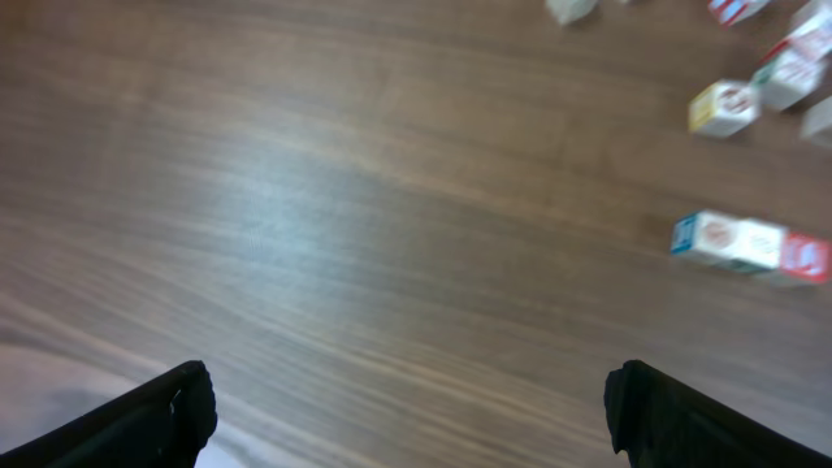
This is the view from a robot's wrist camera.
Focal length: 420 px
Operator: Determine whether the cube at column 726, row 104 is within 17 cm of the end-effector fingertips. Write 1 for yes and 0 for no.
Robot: 0
